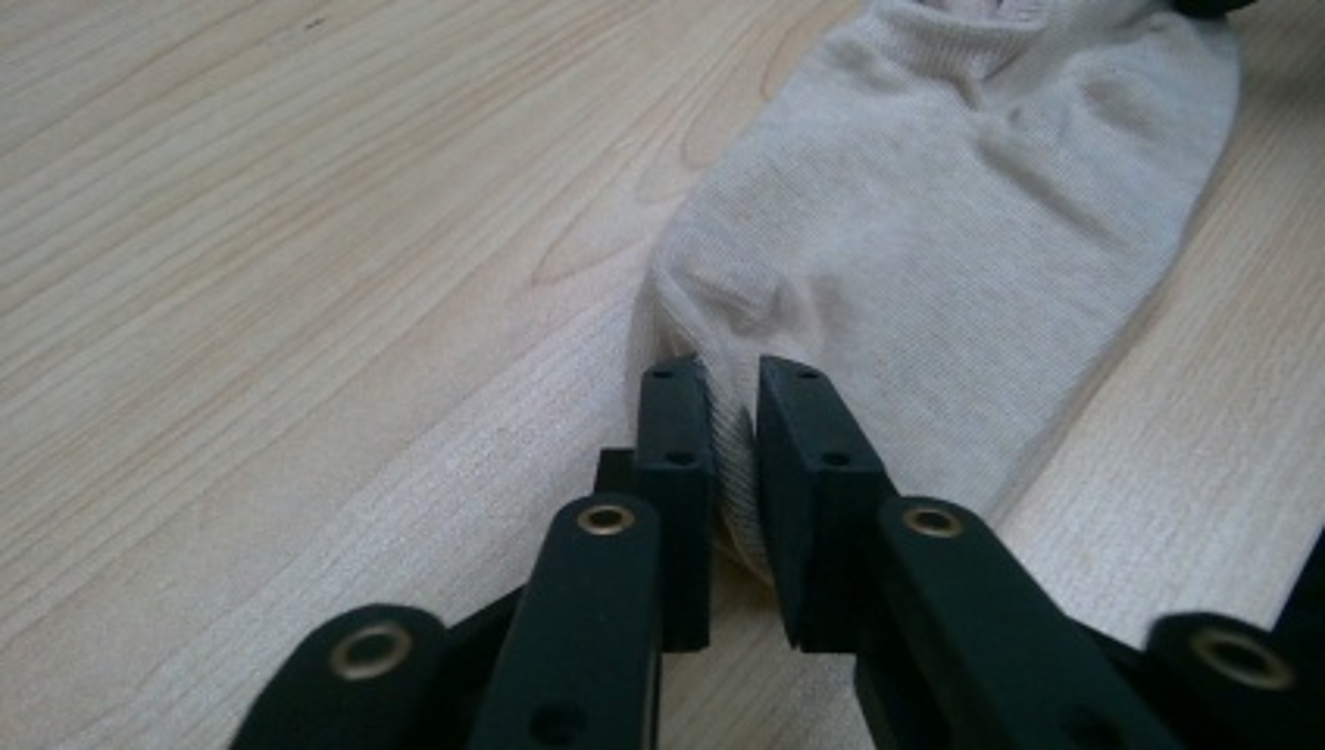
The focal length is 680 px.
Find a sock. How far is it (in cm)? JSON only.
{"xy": [923, 242], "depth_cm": 13.7}
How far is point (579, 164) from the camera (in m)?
0.16
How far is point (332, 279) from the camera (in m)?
0.14
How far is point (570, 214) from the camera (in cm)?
15.2
